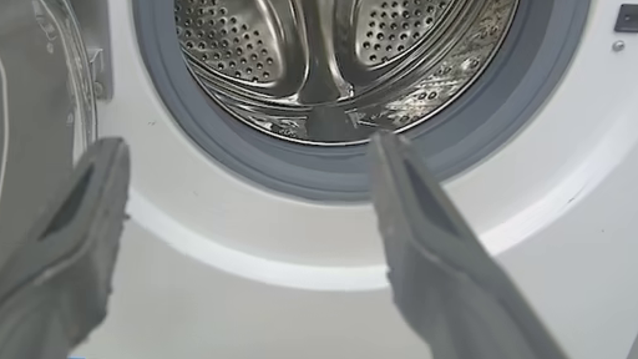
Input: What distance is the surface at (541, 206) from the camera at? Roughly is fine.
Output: The z-distance from the camera to the surface at (541, 206) is 56 centimetres.
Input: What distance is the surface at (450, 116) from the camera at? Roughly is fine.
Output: The z-distance from the camera to the surface at (450, 116) is 55 centimetres.
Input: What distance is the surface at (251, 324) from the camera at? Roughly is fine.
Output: The z-distance from the camera to the surface at (251, 324) is 58 centimetres.
